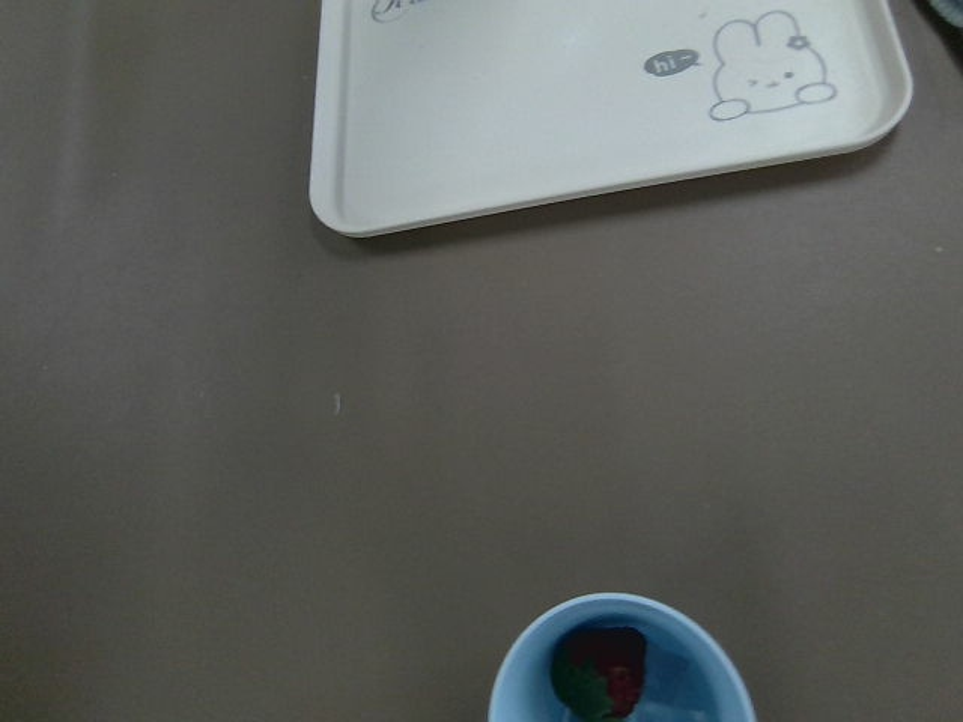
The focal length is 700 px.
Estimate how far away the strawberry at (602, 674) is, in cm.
25.6
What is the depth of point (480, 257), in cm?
36.0
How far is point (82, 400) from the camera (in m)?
0.395
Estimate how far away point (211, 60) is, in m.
0.464
